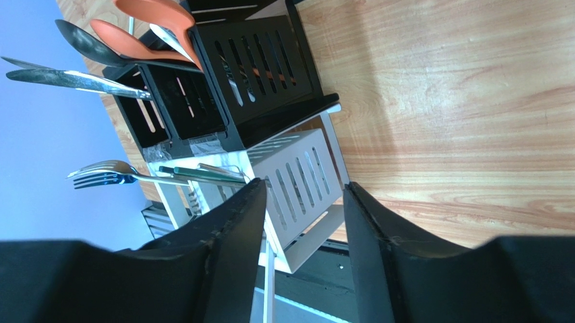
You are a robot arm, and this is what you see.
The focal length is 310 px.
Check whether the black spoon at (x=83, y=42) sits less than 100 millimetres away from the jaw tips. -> No
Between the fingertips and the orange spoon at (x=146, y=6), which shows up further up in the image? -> The orange spoon at (x=146, y=6)
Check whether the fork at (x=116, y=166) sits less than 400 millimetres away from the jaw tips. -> Yes
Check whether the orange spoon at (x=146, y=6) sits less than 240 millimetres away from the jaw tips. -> Yes
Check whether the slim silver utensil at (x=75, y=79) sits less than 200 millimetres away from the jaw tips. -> No
